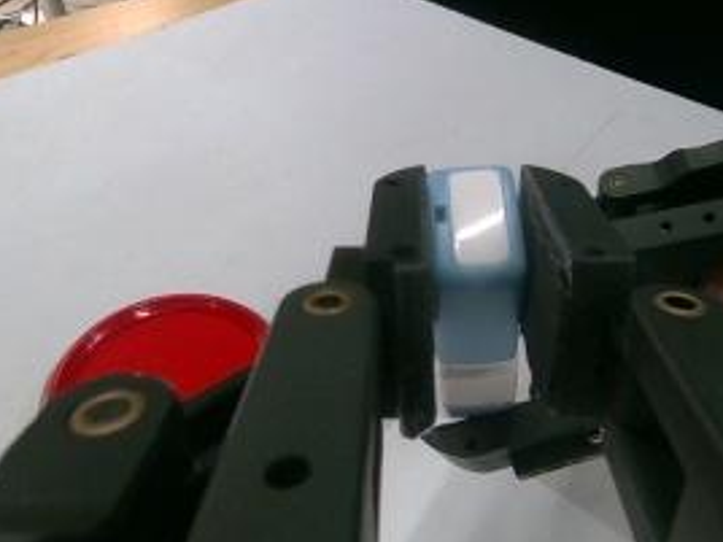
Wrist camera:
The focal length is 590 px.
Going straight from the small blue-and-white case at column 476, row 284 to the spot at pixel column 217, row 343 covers 146 mm.
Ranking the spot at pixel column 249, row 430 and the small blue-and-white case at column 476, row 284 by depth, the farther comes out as the small blue-and-white case at column 476, row 284.
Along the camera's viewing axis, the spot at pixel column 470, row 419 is 130 mm out.
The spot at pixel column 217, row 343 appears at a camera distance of 221 mm.
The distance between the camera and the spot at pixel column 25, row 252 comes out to 267 mm.
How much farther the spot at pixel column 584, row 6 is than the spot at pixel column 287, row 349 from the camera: 577 mm.
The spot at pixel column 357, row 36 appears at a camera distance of 439 mm.
